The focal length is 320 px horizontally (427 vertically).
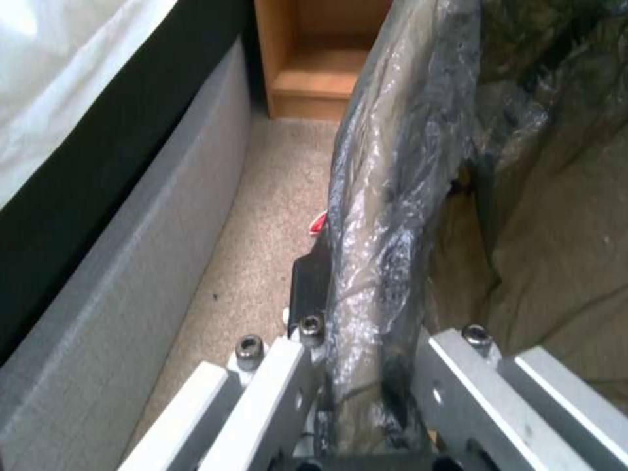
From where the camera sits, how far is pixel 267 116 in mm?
904

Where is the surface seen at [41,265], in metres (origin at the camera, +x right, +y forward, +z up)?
(-0.294, 0.346, -0.022)

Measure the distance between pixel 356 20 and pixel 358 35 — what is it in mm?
37

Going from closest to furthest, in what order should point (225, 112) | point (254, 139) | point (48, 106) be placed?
point (48, 106), point (225, 112), point (254, 139)

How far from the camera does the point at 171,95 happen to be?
21.18 inches

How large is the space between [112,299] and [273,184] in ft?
1.355

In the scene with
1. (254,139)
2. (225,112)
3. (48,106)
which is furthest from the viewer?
(254,139)

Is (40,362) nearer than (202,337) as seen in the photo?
Yes

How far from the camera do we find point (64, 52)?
0.302m

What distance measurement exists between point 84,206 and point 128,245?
0.199 ft

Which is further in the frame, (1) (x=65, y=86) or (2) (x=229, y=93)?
(2) (x=229, y=93)

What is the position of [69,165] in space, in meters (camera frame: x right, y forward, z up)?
(-0.276, 0.361, 0.062)

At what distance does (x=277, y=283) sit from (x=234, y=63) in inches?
14.92

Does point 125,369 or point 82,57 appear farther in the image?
point 125,369

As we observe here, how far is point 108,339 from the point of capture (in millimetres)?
401

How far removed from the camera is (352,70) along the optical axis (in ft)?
2.905

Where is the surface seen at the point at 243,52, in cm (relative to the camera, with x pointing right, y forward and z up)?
(-16.2, 75.8, 33.0)

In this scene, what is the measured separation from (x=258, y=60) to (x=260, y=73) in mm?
41

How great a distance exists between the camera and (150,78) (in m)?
0.480

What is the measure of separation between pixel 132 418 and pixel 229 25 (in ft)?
1.917

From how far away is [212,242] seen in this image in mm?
627

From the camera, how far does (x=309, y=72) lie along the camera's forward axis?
0.899 meters

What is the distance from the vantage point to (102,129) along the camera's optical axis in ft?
1.314
